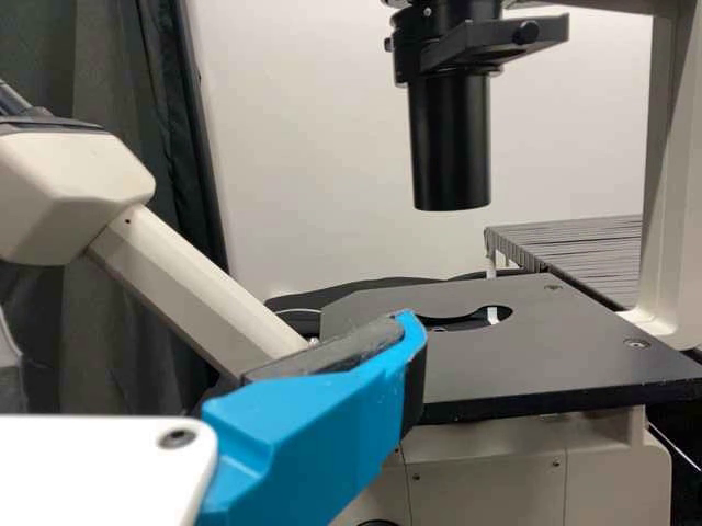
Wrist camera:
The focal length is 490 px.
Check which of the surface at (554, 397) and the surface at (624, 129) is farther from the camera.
surface at (624, 129)
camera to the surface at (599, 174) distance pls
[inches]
40.7
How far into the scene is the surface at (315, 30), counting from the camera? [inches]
39.0
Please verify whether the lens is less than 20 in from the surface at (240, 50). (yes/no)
No
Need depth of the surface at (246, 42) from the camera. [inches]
39.5
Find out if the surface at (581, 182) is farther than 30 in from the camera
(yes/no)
Yes
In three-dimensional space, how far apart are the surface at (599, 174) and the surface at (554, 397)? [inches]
37.3
